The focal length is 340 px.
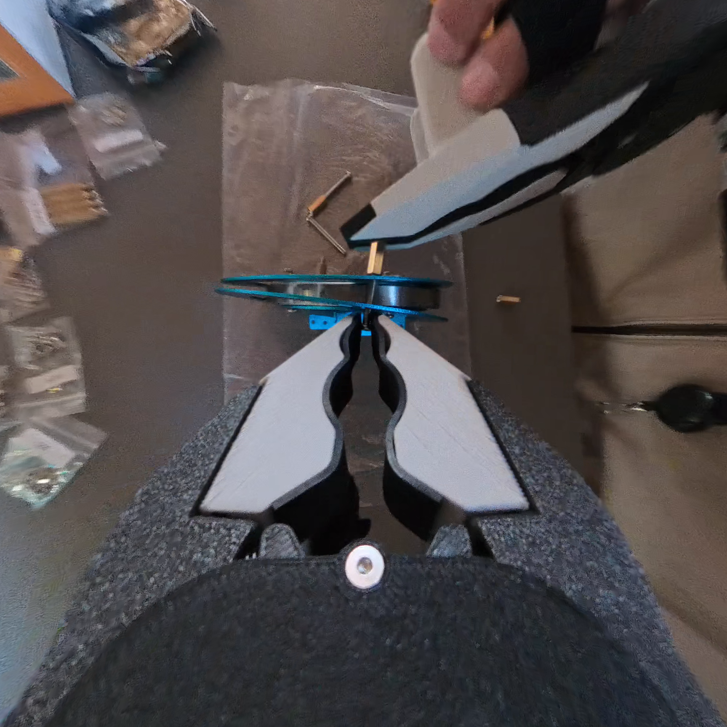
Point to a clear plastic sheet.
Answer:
[299, 153]

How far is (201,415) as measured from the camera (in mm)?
232

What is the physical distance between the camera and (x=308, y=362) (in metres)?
0.102

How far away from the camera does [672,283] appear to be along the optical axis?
21.5 centimetres

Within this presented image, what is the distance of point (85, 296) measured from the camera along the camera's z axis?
229 mm

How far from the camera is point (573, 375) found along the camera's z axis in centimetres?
25.5

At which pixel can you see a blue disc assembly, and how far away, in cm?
(334, 288), 13.8 cm

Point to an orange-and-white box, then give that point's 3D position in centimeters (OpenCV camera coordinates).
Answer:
[1, 74], at (-21.9, -17.6, 20.1)

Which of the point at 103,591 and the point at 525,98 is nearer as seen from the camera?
the point at 103,591

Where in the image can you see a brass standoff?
[375, 259]

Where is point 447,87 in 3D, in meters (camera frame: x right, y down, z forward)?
(0.029, -0.096, 0.111)

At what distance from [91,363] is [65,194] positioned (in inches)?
4.56

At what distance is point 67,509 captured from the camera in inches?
8.79

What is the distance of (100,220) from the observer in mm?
231

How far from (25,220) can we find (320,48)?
0.242m

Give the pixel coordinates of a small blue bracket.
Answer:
(320, 321)

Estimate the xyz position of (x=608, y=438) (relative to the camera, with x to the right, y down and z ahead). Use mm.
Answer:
(183, 55, 252)

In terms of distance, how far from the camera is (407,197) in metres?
0.114

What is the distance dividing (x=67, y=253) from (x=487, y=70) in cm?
27.0

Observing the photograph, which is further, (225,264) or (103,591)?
(225,264)

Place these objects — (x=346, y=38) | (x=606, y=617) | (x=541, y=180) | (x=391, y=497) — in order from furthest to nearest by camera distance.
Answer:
(x=346, y=38), (x=541, y=180), (x=391, y=497), (x=606, y=617)

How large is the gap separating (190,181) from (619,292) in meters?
0.319
